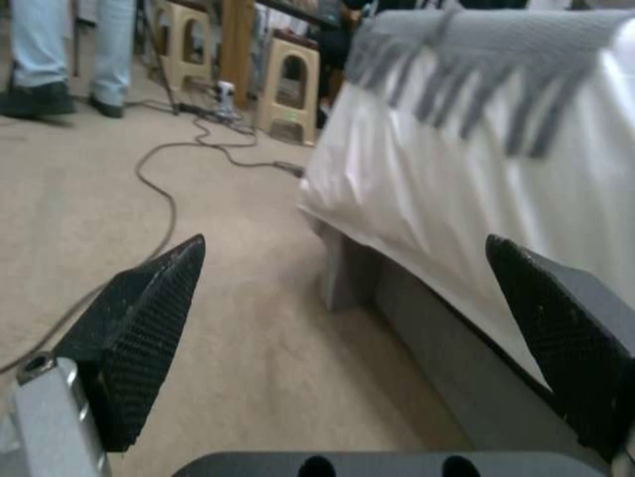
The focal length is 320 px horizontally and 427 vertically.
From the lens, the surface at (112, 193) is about 38.0in away.
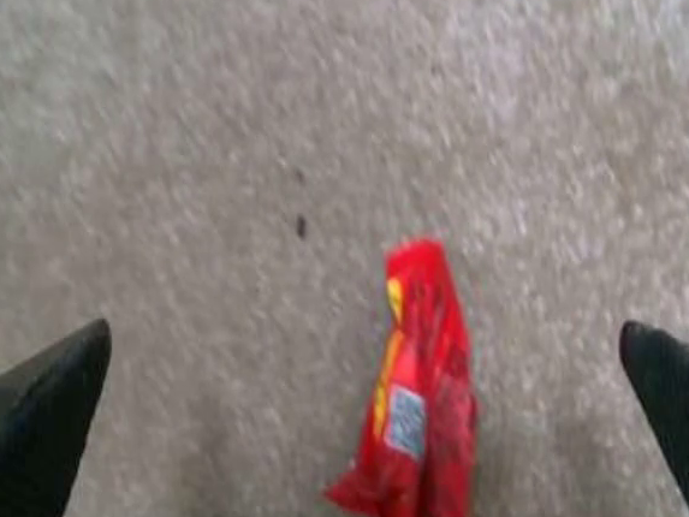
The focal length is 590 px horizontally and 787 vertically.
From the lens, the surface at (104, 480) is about 6.9in away.
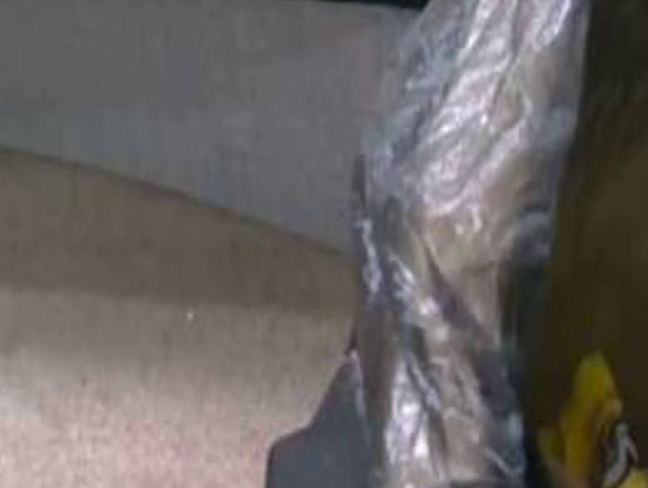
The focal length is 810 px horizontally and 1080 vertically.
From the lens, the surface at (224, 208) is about 26.8in away.
